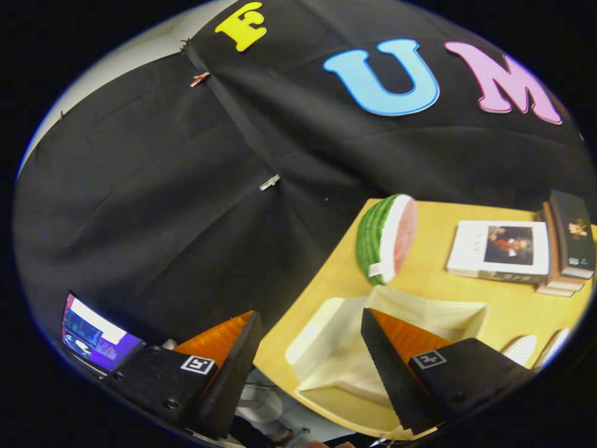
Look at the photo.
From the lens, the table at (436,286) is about 39 centimeters away.
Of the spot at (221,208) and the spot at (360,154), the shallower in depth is the spot at (360,154).
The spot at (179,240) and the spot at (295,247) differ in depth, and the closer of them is the spot at (179,240).
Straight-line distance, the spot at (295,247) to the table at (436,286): 81 centimeters.
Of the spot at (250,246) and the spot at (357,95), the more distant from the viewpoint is the spot at (250,246).
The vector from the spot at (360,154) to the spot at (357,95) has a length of 27 centimeters.
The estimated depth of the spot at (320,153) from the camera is 82 centimeters.
